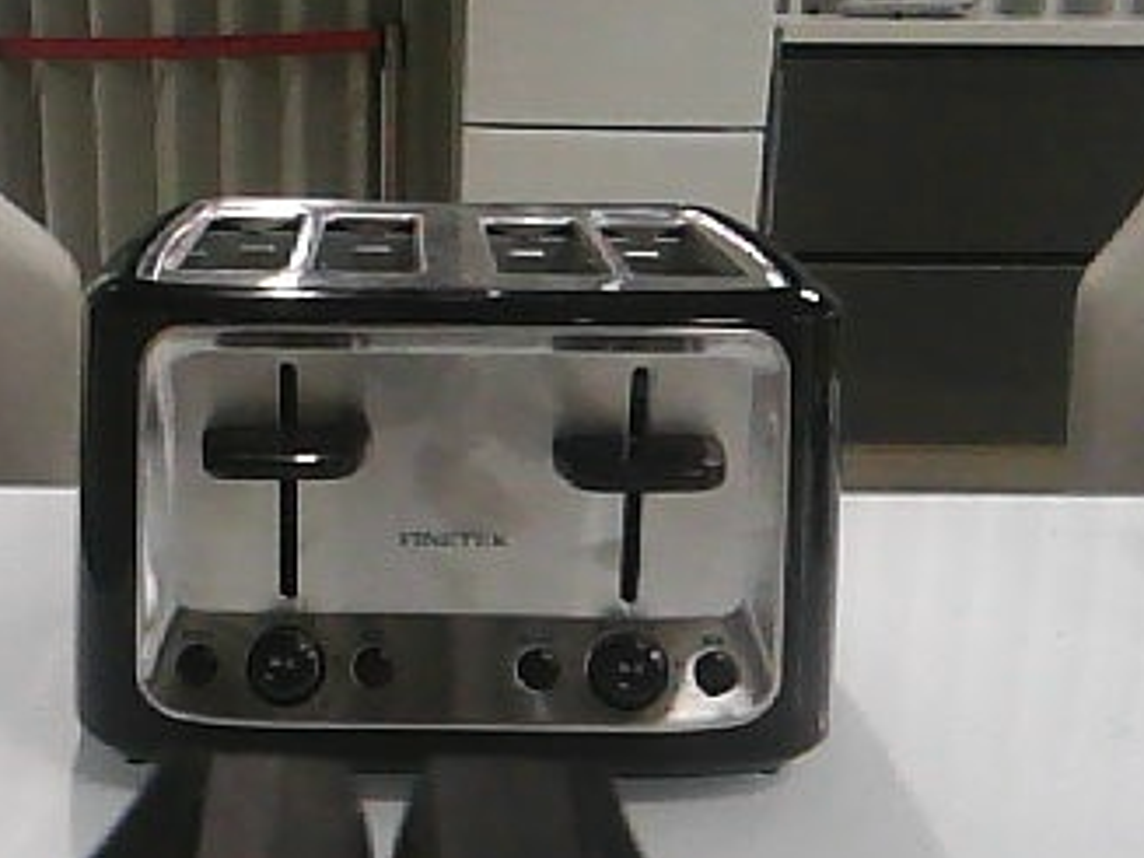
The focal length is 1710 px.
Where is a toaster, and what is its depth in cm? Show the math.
Location: (456, 520)
Opposite edges: (83, 479), (838, 491)
Apparent size = sqrt((838 - 83)**2 + (491 - 479)**2) = 755 px
Real size ~ 25.1 cm
Depth = focal length * real size / apparent size = 1710 * 25.1 / 755 = 56.8 cm
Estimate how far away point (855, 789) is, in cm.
60.4
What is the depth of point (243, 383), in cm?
55.7
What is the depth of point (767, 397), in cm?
55.6
